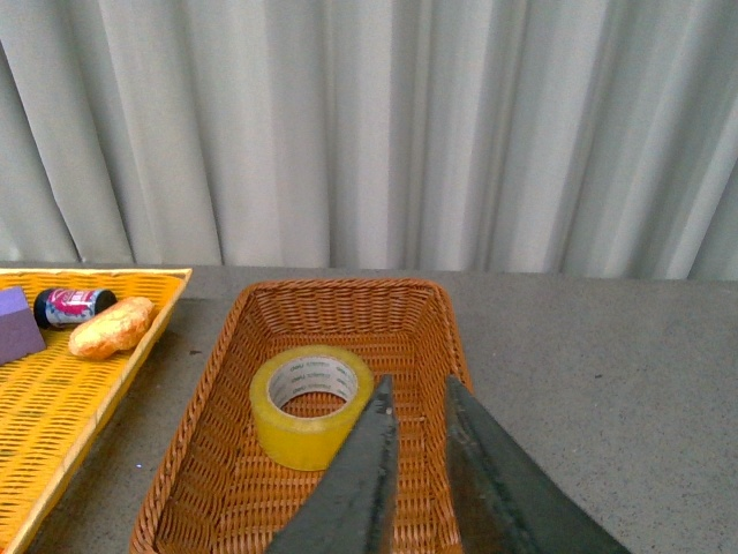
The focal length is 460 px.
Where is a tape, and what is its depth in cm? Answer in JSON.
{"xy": [301, 443], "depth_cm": 36.5}
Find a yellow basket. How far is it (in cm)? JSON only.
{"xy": [60, 397], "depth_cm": 46.3}
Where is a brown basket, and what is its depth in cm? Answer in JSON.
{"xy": [219, 496], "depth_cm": 36.0}
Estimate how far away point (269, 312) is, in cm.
54.5
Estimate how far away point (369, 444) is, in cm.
7.6
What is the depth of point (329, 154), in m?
0.656
